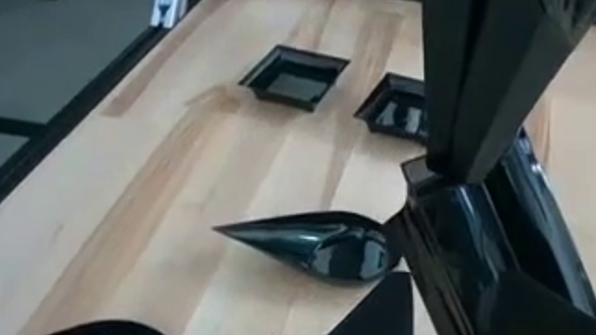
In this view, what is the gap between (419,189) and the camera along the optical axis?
0.378ft

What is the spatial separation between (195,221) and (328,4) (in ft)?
0.95

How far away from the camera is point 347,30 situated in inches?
20.93

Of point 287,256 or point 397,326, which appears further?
point 287,256

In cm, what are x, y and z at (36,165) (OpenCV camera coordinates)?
(-15.9, 0.0, 41.1)

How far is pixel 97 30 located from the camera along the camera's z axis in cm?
236.3

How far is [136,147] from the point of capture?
0.42m

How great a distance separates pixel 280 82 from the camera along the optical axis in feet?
1.51

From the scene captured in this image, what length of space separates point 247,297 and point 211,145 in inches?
5.20

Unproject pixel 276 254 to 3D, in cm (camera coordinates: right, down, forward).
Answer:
(-1.0, 4.5, 31.7)

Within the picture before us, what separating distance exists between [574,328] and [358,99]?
38.3cm

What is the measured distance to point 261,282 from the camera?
12.77 inches

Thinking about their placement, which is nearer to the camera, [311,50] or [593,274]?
[593,274]

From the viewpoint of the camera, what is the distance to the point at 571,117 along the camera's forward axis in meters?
0.42

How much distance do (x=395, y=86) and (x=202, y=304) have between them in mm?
215

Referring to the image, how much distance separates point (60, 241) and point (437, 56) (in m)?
0.29

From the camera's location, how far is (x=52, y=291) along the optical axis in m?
0.33

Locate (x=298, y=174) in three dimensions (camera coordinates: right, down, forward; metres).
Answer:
(0.002, 0.005, 0.389)

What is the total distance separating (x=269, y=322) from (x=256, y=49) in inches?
10.67

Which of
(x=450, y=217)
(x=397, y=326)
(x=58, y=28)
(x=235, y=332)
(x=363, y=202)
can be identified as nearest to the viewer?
(x=397, y=326)

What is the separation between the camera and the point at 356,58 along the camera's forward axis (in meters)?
0.49

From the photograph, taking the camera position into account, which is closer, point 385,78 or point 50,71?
point 385,78

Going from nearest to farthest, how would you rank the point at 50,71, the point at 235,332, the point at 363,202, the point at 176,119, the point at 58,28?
1. the point at 235,332
2. the point at 363,202
3. the point at 176,119
4. the point at 50,71
5. the point at 58,28
